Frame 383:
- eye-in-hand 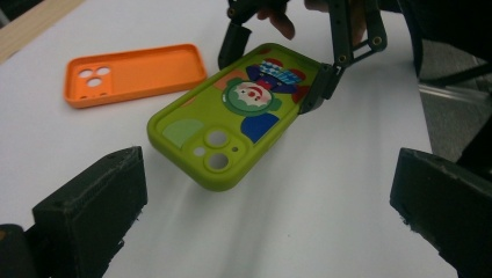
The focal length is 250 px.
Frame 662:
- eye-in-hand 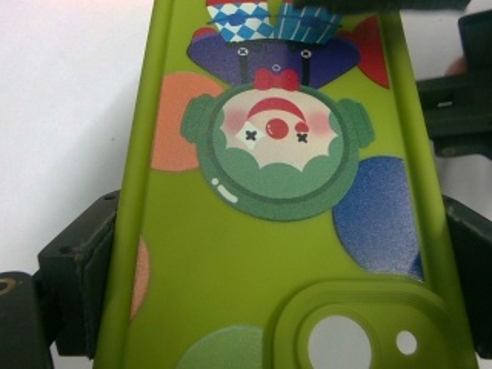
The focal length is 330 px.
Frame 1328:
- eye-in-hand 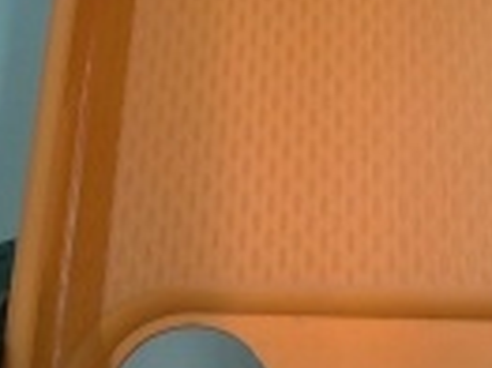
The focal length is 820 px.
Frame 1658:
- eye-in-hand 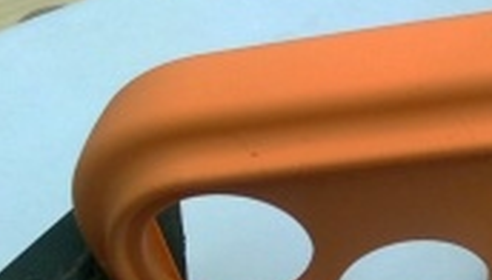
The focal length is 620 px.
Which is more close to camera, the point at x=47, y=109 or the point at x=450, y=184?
point at x=450, y=184
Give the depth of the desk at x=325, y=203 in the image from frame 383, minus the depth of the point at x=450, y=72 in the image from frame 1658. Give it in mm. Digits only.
169
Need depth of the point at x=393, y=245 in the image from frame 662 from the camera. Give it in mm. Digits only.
69
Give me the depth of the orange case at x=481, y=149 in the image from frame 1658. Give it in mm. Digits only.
54
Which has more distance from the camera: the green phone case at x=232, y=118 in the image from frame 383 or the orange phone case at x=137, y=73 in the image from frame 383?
orange phone case
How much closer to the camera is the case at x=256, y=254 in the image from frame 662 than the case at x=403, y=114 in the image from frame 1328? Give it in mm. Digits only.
23
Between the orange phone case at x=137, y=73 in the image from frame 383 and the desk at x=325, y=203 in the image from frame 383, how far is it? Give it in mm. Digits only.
253
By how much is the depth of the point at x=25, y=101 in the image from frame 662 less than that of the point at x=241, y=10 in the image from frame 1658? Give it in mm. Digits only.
219
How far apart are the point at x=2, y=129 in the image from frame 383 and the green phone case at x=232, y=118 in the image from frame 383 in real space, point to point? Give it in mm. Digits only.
242
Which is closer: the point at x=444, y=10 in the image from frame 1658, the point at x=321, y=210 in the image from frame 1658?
point at x=321, y=210 in the image from frame 1658
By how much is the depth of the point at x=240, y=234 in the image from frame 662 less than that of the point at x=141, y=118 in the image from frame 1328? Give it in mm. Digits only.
22
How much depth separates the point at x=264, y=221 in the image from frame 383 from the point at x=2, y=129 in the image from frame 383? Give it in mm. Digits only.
37
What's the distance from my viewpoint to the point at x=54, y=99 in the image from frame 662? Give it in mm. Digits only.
184
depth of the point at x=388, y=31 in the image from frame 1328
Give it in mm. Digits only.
94
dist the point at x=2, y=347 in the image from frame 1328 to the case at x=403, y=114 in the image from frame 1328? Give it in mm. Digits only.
48
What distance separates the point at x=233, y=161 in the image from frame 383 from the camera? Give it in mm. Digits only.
158
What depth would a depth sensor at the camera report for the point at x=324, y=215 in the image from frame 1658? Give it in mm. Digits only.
62
